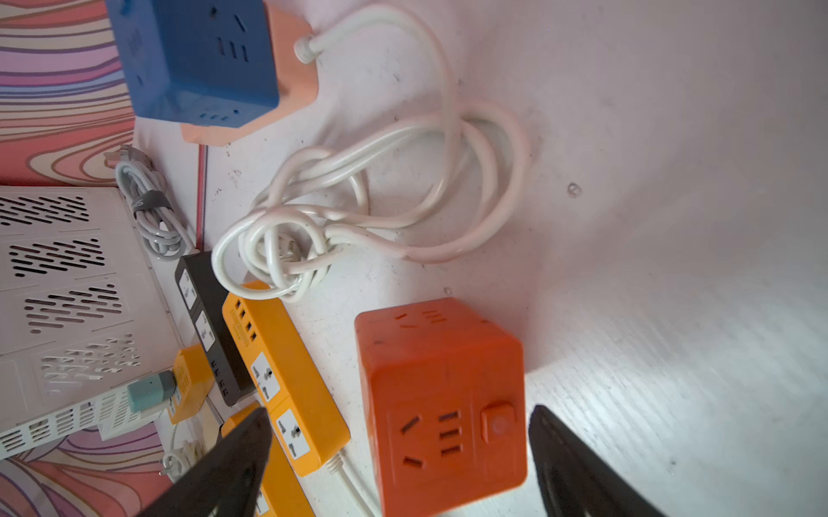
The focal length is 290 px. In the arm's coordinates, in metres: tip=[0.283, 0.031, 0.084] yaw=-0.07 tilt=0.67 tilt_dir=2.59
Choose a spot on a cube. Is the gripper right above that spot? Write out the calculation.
Cube: at (443, 402)
Spot straight below the gripper: (411, 415)
Gap right in the image ≈ 0.007 m
Gap up in the image ≈ 0.002 m
Image right, in the arm's axes = (cos(yaw), sin(yaw)) = (cos(-0.07), sin(-0.07)) = (0.998, -0.070)
Image up, in the arm's axes = (-sin(yaw), cos(yaw)) = (0.070, 0.998)
Move = gap right × image right + gap up × image up = 0.007 × (0.998, -0.070) + 0.002 × (0.070, 0.998) = (0.007, 0.002) m
New position = tip + move = (0.283, 0.031) + (0.007, 0.002) = (0.290, 0.033) m
Distance to move = √(0.007² + 0.002²) = 0.007 m
Lined up (within 0.02 m)? 0.007 < 0.02, so yes
